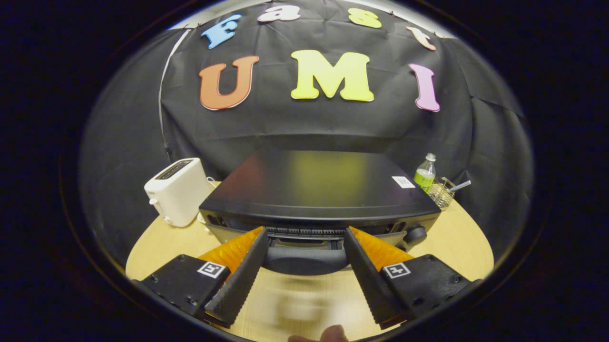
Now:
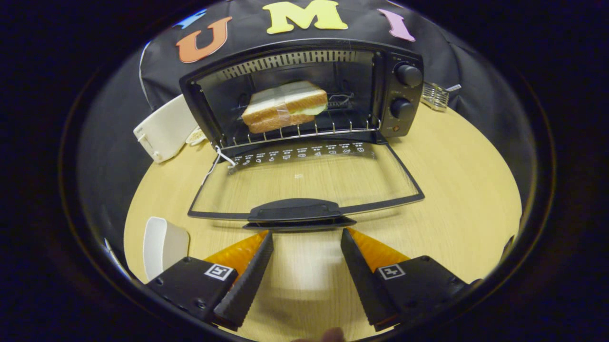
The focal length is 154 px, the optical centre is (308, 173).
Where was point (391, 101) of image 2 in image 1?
hidden
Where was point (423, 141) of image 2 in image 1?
hidden
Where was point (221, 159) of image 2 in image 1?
hidden
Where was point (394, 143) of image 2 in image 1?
hidden
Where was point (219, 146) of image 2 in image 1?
hidden
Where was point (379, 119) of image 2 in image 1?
hidden
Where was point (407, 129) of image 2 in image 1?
hidden
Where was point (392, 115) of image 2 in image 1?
hidden
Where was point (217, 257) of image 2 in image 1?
on the gripper
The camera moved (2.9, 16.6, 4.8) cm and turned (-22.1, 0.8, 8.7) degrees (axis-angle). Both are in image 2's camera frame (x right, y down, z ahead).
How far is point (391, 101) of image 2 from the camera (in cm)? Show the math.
Match in image 1: hidden, so can't triangulate
Depth by eye ≈ 16.7 cm
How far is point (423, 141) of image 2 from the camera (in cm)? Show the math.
Match in image 1: hidden, so can't triangulate
Depth by eye ≈ 22.7 cm
